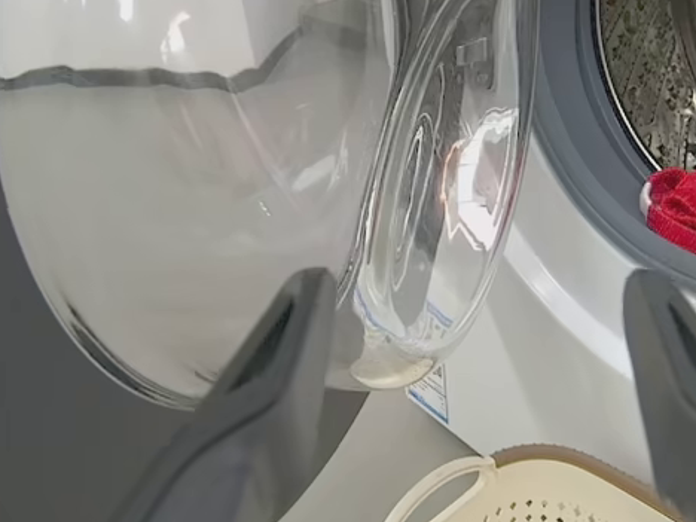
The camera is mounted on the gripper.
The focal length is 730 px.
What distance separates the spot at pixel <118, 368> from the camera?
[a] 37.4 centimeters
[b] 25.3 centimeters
b
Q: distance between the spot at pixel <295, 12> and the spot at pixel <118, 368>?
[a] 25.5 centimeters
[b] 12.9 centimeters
b
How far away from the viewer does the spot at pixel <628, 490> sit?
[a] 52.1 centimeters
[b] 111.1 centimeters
a
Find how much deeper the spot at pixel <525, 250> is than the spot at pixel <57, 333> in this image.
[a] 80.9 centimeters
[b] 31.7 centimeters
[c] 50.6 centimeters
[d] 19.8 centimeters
b
